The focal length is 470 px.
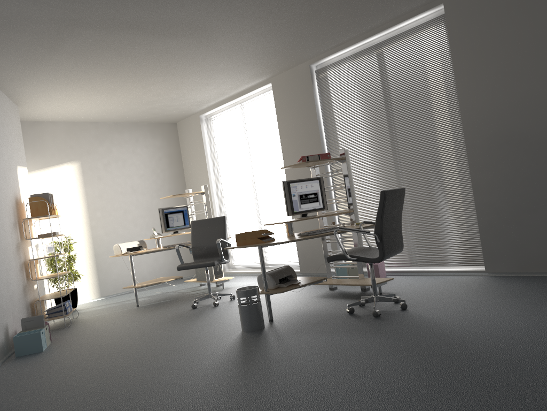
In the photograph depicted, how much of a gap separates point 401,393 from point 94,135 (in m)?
7.15

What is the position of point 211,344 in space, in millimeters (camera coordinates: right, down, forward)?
(-517, 1152, 3936)

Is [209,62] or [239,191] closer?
[209,62]

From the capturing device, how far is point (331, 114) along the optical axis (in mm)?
6430

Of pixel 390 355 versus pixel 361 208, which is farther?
pixel 361 208

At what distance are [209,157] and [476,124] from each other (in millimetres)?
4988

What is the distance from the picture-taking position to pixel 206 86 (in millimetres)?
7070

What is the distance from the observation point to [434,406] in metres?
2.21

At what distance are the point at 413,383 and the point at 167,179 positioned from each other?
7.15 meters

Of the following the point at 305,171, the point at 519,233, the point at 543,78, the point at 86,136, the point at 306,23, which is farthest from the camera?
the point at 86,136

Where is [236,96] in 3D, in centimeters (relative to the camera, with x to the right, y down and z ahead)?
(-61, -180, 779)

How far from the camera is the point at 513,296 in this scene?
3978mm

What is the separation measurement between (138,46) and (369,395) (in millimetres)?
4266

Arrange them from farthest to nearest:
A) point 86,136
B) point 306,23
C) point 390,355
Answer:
point 86,136
point 306,23
point 390,355

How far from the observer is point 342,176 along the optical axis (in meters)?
6.41

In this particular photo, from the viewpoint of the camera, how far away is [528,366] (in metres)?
2.51

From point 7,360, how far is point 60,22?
10.4ft

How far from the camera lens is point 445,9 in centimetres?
504

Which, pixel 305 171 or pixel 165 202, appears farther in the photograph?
pixel 165 202

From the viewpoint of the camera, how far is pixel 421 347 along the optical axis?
3.07 meters

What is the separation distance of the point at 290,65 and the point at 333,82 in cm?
70

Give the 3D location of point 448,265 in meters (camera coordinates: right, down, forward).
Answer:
(1.99, 0.69, 5.40)

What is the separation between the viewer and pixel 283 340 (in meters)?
3.73
